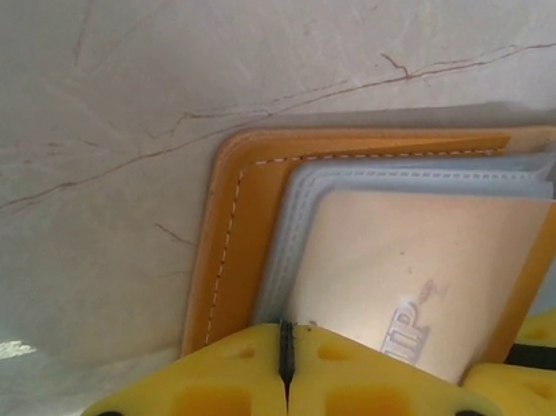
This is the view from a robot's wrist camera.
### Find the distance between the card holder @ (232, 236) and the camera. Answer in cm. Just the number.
8.1

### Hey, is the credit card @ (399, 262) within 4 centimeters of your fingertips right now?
yes

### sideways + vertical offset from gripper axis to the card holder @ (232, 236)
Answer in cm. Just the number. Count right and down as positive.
-0.9, -2.6

